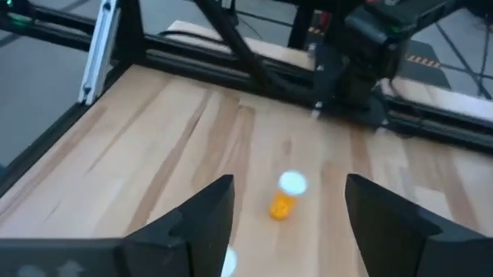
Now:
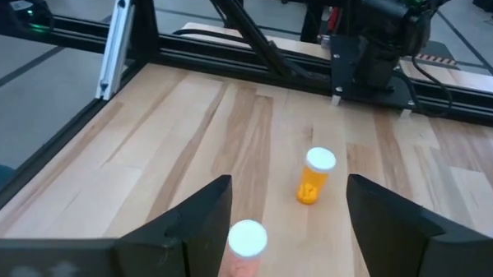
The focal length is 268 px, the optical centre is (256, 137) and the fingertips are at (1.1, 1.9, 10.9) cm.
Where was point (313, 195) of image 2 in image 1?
[284, 212]
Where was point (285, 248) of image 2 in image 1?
[257, 262]
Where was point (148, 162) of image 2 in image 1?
[130, 171]
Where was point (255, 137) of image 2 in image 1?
[235, 149]
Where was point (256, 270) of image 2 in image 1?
out of view
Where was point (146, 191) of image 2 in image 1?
[127, 201]
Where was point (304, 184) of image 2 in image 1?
[277, 201]
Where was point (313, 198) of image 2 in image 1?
[284, 215]
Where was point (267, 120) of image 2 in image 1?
[248, 132]
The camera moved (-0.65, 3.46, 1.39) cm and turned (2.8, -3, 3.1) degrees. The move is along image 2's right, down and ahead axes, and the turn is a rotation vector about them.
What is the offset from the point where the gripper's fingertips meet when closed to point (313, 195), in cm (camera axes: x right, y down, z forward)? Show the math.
In image 1: (284, 212)
Lens distortion: small
Without the rotation = (284, 212) rotated by (-2.8, 3, -3.1) degrees = (303, 225)
Shift in y = 225 - 195 = 30 px
Pixels from centre = 225 - 137 = 88 px
Depth = (focal length × move down - pixels from centre × move ahead) / shift = (268 × 3.46 - 88 × 1.39) / 30 = (927.28 - 122.32) / 30 = 804.96 / 30 = 26.8 cm
Right of the camera = (x - centre x) × depth / focal length = (313 - 256) × 26.8 / 268 = 5.7 cm
Down from the camera = (y - centre y) × depth / focal length = (195 - 137) × 26.8 / 268 = 5.8 cm
From the fingertips = (right, down, depth) - fingertips = (5.7, 5.8, 26.8) - (1.1, 1.9, 10.9) = (4.6, 3.9, 15.9) cm
Would closing now pinch that exact spot? no
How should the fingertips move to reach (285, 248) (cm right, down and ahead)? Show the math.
In image 1: (257, 262)
Lens distortion: small
Without the rotation = (257, 262) rotated by (-2.8, 3, -3.1) degrees = (279, 278)
Shift in y = 278 - 248 = 30 px
Pixels from centre = 278 - 137 = 141 px
Depth = (focal length × move down - pixels from centre × move ahead) / shift = (268 × 3.46 - 141 × 1.39) / 30 = (927.28 - 195.99) / 30 = 731.29 / 30 = 24.4 cm
Right of the camera = (x - centre x) × depth / focal length = (285 - 256) × 24.4 / 268 = 2.6 cm
Down from the camera = (y - centre y) × depth / focal length = (248 - 137) × 24.4 / 268 = 10.1 cm
From the fingertips = (right, down, depth) - fingertips = (2.6, 10.1, 24.4) - (1.1, 1.9, 10.9) = (1.5, 8.2, 13.5) cm
Would closing now pinch that exact spot? no
